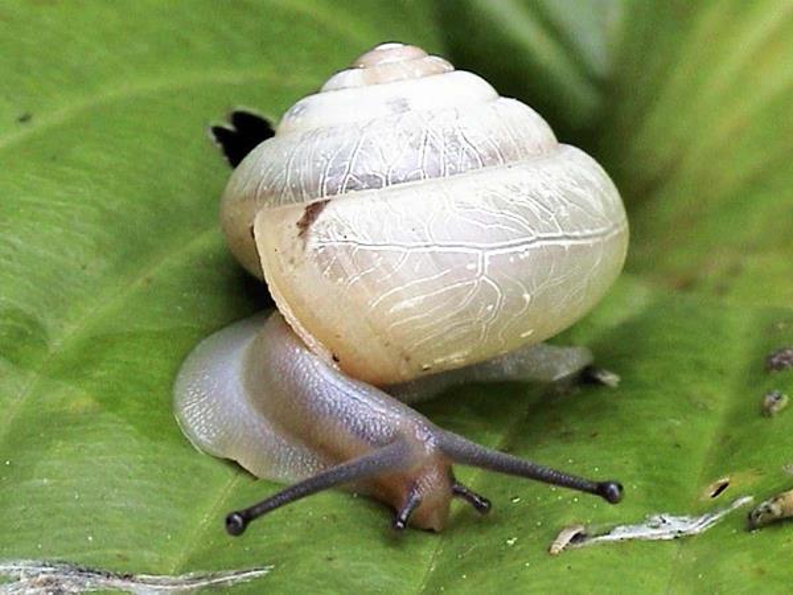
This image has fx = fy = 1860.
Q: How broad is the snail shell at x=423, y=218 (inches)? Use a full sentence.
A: Edge to edge, the snail shell at x=423, y=218 spans 0.7 inches.
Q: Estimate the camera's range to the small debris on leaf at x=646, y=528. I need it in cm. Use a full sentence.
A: The small debris on leaf at x=646, y=528 has a depth from the camera of 7.5 centimetres.
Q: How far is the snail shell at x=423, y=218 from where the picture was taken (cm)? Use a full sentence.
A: The camera is separated from the snail shell at x=423, y=218 by 8.2 centimetres.
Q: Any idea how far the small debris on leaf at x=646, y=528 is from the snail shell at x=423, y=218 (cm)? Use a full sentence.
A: Going straight from the small debris on leaf at x=646, y=528 to the snail shell at x=423, y=218 covers 1.7 centimetres.
